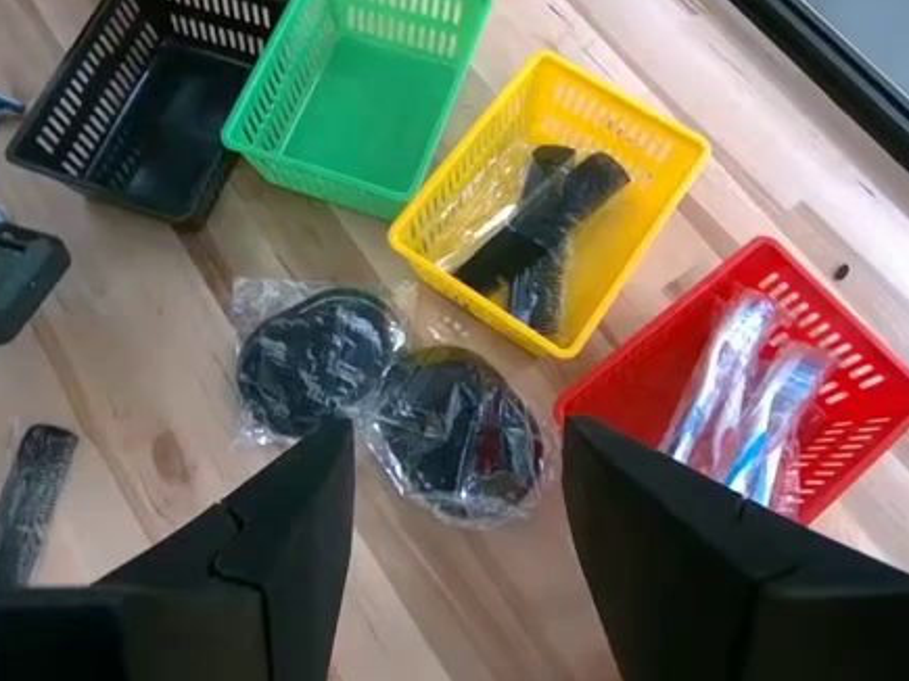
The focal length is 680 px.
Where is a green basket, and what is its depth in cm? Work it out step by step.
Position in the image: (337, 122)
Edges: (269, 43), (448, 112)
Span in pixels = √((448 − 269)² + (112 − 43)²) = 192 px
Actual span ≈ 12.0 cm
Depth = focal length × actual span / span in pixels = 680 × 12.0 / 192 = 42.5 cm
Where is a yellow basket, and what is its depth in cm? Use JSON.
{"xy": [565, 107], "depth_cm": 40.2}
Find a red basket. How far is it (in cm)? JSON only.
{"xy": [872, 404], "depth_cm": 34.2}
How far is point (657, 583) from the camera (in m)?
0.075
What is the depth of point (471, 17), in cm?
41.3
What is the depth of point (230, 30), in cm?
43.5
